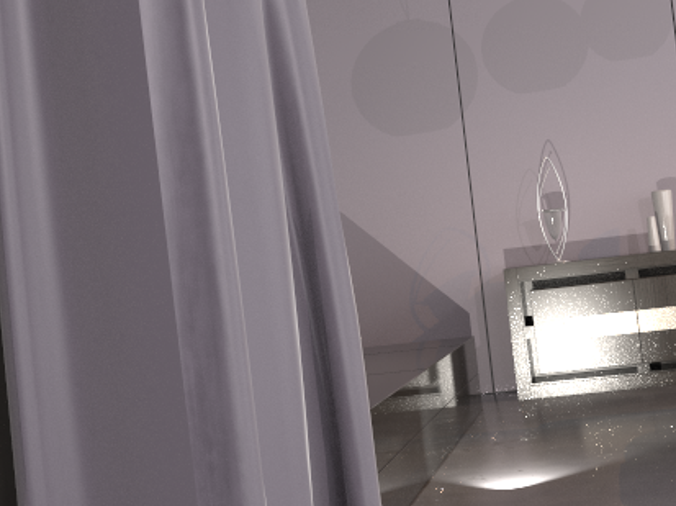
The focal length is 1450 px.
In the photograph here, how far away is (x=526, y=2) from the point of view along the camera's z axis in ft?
21.4

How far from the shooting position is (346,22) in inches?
263

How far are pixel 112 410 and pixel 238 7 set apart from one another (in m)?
0.32

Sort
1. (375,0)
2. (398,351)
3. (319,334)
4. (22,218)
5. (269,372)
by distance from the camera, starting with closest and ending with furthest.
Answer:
(22,218) → (269,372) → (319,334) → (398,351) → (375,0)

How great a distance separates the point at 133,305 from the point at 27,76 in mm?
154

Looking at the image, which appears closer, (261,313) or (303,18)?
(261,313)

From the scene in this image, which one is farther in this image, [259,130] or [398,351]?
[398,351]

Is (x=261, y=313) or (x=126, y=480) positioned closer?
(x=126, y=480)

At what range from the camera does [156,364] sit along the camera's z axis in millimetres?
872

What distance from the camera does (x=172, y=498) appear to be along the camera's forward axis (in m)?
0.87

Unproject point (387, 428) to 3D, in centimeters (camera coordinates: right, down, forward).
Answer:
(12, 43, 360)

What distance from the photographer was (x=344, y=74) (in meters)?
6.68

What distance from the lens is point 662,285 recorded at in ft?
19.7

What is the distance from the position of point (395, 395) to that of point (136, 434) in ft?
9.60

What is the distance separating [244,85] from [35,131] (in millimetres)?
199

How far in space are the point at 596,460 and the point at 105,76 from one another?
3.51 meters

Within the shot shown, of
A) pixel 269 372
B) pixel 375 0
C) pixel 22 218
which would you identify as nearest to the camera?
pixel 22 218

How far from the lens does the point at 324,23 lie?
6.70 m

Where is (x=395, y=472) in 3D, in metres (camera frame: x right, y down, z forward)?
(0.14, 0.54, 3.64)

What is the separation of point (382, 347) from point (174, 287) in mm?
4913

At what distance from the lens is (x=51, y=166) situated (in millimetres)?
885

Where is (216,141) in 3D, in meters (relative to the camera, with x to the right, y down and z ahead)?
(-0.08, -0.07, 0.96)

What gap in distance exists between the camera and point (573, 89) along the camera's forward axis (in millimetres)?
6488
